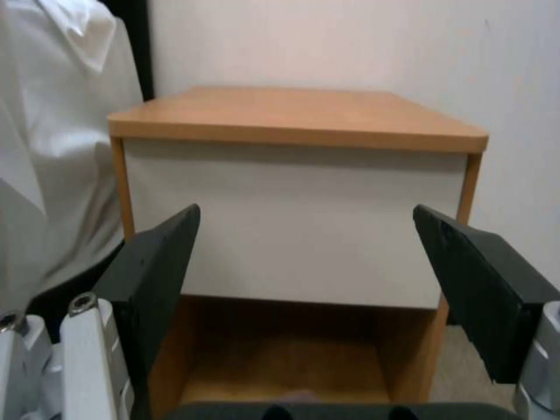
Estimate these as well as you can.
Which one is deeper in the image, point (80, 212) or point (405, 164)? point (80, 212)
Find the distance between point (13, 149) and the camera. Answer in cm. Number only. 26.0
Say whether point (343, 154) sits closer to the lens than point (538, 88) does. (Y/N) Y.
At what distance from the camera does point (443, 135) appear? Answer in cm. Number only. 26.2
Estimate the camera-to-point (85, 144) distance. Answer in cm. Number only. 34.6
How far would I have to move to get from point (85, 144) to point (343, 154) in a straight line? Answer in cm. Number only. 30.9
